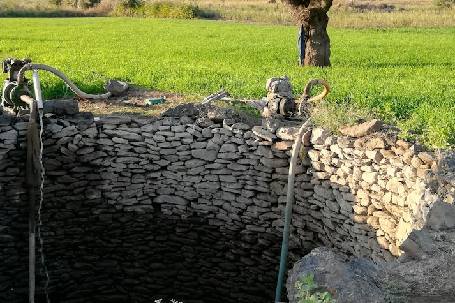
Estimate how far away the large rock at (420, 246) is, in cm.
404.3
